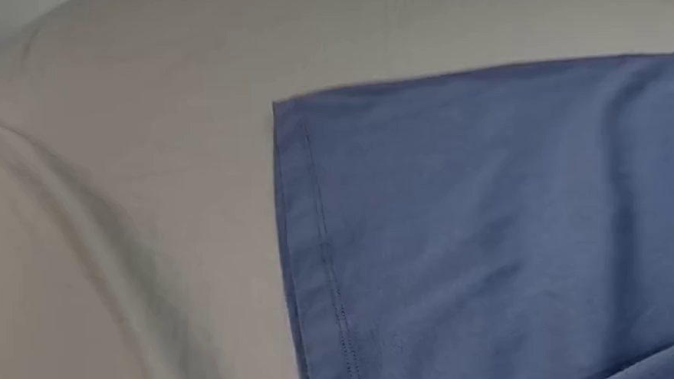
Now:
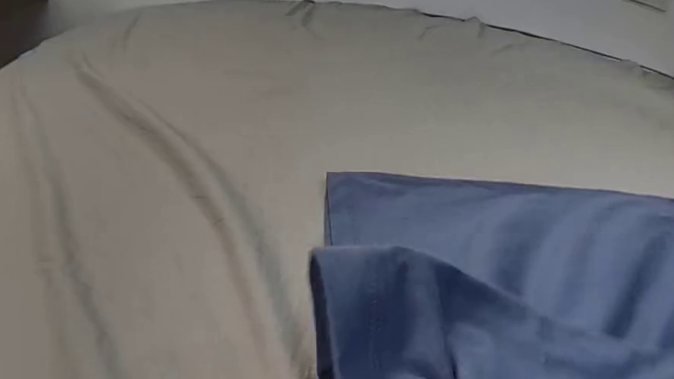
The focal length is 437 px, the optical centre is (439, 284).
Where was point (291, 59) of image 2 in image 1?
[203, 11]
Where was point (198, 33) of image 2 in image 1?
[98, 20]
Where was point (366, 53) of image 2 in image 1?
out of view
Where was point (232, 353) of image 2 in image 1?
out of view
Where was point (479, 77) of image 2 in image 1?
out of view
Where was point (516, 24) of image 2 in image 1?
out of view
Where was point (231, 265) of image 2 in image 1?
out of view
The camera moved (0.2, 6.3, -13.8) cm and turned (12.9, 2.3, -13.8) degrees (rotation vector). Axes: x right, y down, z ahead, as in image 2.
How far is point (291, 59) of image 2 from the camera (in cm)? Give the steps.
Match in image 1: (203, 11)
Lens distortion: too large to triangulate
Depth by eye: about 65.3 cm
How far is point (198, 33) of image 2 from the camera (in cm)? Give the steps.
Match in image 1: (98, 20)
Lens distortion: too large to triangulate
Depth by eye: about 75.0 cm
